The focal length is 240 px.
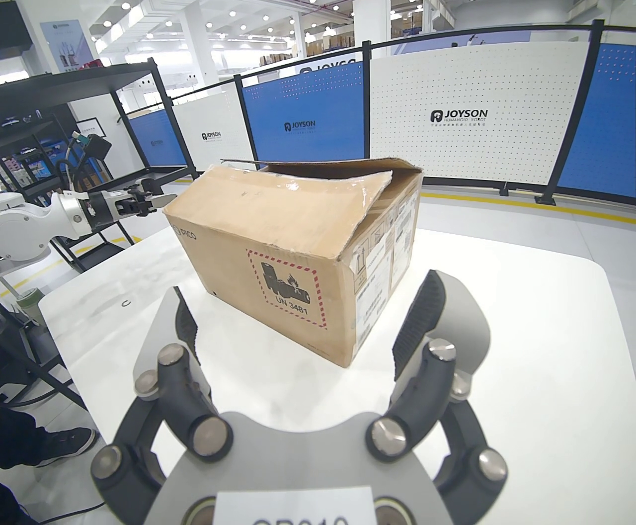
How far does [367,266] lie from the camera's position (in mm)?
257

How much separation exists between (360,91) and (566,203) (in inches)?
76.86

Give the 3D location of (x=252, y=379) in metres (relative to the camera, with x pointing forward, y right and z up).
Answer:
(0.308, -0.073, -0.147)

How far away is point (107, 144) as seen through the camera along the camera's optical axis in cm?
37.7

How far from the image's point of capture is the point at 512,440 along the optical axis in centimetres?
21.6

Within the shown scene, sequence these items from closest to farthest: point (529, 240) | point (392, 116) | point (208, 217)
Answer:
point (208, 217)
point (529, 240)
point (392, 116)

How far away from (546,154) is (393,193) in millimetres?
2374

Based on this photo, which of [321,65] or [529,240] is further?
[321,65]

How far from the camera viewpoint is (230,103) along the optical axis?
105.19 inches

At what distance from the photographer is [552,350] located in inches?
10.83

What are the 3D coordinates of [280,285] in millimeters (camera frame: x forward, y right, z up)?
(266, -33, -25)

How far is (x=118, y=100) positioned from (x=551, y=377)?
1.453 m

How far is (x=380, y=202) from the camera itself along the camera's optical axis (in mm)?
278

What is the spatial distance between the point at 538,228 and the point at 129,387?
2.257 metres

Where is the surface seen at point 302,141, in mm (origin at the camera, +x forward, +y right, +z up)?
(2640, -88, 1353)

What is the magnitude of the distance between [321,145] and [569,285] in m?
2.591

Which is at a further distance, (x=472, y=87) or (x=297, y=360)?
(x=472, y=87)

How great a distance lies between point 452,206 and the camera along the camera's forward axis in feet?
6.480

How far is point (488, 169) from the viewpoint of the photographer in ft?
6.495

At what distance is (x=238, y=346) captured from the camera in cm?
35.1

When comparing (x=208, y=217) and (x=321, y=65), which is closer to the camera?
(x=208, y=217)

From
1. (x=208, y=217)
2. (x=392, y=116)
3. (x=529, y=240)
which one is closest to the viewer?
(x=208, y=217)

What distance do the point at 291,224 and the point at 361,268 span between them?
8.4 cm
